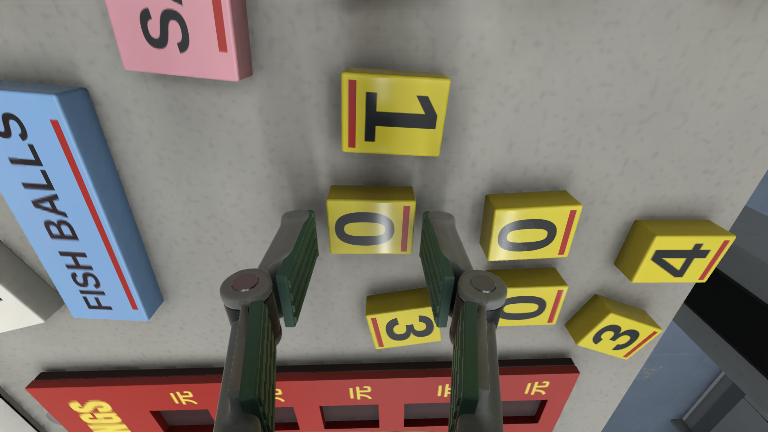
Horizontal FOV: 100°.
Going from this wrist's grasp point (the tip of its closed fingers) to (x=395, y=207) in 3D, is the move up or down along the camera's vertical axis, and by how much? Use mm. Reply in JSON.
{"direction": "up", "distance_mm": 18}

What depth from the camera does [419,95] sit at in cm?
11.9

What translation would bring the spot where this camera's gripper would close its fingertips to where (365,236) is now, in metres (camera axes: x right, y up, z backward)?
(-0.002, 0.005, -0.016)

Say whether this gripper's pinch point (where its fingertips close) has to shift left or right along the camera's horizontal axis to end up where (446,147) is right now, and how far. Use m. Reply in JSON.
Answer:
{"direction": "right", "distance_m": 0.035}

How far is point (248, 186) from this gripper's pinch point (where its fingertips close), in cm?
6.8

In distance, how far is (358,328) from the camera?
0.21 meters

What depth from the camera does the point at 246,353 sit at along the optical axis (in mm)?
79

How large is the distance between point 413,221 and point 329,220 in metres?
0.04

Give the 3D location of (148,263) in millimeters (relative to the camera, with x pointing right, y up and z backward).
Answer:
(-128, -26, -175)

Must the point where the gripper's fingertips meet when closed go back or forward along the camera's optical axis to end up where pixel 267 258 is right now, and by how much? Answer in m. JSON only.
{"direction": "back", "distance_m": 0.025}

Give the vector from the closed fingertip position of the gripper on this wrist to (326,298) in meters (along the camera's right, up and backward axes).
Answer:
(-0.028, -0.035, -0.057)

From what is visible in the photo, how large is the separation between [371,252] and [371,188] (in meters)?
0.03

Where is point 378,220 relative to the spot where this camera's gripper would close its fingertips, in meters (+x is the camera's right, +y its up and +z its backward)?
(0.004, 0.013, -0.011)

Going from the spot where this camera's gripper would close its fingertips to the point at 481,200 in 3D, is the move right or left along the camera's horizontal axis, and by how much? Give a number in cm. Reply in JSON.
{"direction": "right", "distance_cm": 5.5}

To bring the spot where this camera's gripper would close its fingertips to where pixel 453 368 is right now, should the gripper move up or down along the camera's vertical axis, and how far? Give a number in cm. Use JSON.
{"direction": "down", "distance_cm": 3.0}

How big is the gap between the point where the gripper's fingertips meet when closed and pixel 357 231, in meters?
0.02

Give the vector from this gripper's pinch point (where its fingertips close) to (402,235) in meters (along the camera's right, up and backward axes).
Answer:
(0.015, 0.005, -0.016)

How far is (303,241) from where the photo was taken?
0.403ft

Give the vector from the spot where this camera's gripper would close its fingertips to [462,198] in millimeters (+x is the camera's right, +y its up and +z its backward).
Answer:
(45, 23, -24)

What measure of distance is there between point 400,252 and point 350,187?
3.9 cm
